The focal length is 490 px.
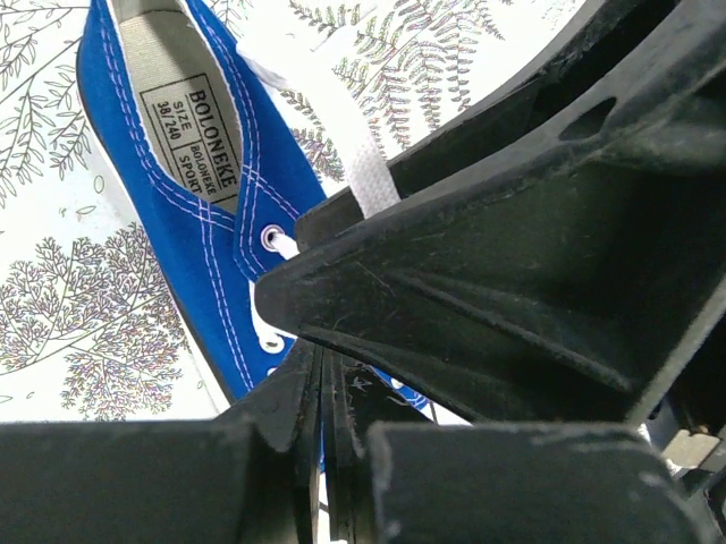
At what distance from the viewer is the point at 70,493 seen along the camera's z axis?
2.9 centimetres

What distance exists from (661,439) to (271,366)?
131mm

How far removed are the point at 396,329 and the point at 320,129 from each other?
0.156 meters

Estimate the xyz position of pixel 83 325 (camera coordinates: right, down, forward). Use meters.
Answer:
(-0.122, 0.023, 0.205)

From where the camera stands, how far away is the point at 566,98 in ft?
0.368

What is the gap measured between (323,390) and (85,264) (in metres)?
0.159

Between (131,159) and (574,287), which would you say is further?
(131,159)

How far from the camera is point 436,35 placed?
0.249 meters

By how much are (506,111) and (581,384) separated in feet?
0.208

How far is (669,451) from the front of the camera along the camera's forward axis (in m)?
0.093

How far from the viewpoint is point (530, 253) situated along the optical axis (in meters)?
0.089

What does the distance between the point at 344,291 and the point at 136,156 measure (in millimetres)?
97

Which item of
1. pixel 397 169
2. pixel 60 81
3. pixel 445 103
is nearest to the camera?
pixel 397 169

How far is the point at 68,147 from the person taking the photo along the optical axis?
19.6 cm

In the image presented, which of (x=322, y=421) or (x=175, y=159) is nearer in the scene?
(x=322, y=421)

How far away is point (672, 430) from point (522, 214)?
50mm

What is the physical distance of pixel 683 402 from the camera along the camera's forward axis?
3.75 inches

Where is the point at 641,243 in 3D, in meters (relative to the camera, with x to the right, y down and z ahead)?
(0.046, -0.005, 0.083)

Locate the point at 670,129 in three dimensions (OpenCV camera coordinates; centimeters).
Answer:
(4.1, -1.9, 6.6)

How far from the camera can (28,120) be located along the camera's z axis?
190 millimetres

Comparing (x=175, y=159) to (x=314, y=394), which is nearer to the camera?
(x=314, y=394)

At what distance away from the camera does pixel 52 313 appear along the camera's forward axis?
0.200 meters

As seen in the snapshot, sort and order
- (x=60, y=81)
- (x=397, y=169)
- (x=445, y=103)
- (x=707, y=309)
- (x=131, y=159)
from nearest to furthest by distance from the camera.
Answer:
1. (x=707, y=309)
2. (x=397, y=169)
3. (x=131, y=159)
4. (x=60, y=81)
5. (x=445, y=103)
